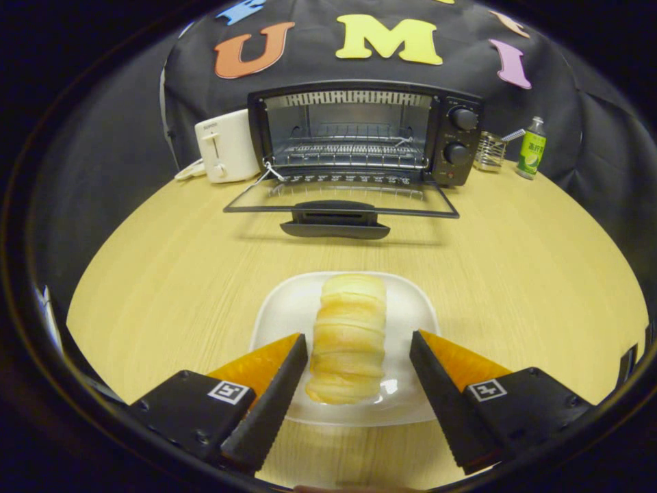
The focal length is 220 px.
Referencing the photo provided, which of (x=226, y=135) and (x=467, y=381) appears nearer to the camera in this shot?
(x=467, y=381)

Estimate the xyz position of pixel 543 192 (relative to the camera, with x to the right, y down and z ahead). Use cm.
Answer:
(50.0, -16.2, 33.1)

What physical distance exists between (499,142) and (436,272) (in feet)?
1.352

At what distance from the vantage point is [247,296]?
0.627ft

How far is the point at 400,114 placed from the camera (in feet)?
1.271

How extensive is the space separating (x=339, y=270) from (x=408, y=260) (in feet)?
0.226

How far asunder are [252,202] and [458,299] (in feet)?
1.007

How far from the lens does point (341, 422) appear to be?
10.0 centimetres

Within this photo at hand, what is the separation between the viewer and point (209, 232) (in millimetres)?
277

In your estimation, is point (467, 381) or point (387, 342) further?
point (387, 342)

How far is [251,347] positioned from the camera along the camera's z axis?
0.148 meters

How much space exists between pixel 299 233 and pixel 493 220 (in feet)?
0.866

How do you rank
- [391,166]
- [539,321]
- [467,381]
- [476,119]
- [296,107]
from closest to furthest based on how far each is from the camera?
1. [467,381]
2. [539,321]
3. [476,119]
4. [391,166]
5. [296,107]

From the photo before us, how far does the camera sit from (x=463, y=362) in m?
0.083

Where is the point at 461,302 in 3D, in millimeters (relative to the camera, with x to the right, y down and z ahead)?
(115, 56, 164)

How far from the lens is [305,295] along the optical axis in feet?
0.610

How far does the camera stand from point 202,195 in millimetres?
377

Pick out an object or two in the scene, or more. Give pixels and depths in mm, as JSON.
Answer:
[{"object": "bread roll", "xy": [348, 337], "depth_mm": 128}, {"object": "white plate", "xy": [278, 308], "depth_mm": 177}, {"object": "toaster oven", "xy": [364, 132], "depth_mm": 435}, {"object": "green-labelled bottle", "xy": [532, 148], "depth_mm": 309}]
